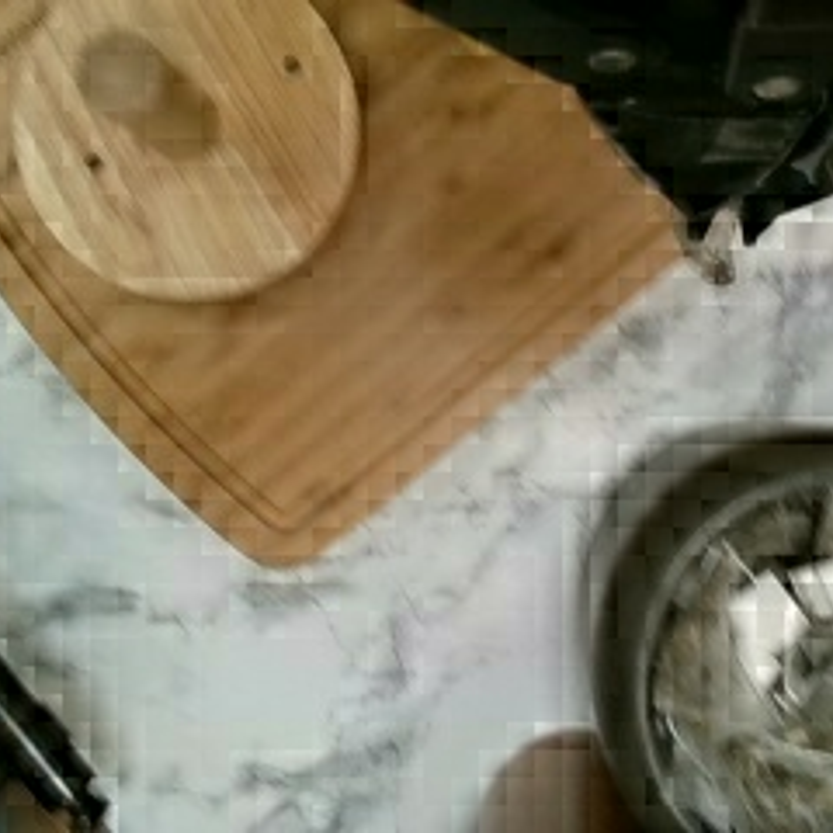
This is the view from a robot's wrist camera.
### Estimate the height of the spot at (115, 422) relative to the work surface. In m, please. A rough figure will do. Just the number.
0.02

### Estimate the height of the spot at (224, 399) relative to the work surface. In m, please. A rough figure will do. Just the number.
0.02

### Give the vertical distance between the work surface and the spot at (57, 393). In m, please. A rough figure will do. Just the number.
0.00

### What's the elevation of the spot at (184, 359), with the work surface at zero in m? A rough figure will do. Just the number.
0.02

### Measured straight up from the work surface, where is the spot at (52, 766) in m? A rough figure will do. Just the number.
0.09

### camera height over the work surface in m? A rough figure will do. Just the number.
0.48

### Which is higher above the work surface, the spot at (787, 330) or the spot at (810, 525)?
spot at (810, 525)

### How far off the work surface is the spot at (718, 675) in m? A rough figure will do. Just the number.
0.15

